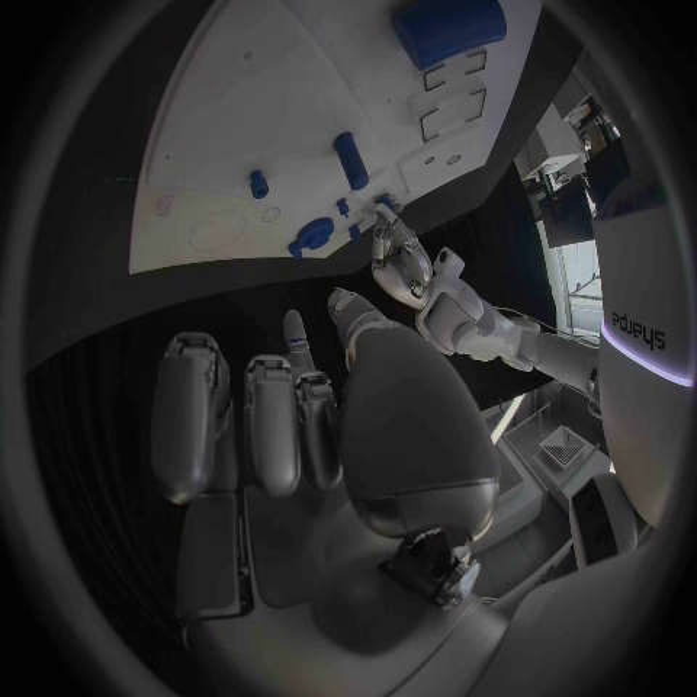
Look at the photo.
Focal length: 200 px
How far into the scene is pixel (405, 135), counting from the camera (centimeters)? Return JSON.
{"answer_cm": 15.1}
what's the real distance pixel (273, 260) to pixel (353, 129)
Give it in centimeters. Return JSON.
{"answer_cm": 25.0}
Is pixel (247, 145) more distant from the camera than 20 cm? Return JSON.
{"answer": false}
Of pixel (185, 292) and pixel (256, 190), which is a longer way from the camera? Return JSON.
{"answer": "pixel (185, 292)"}
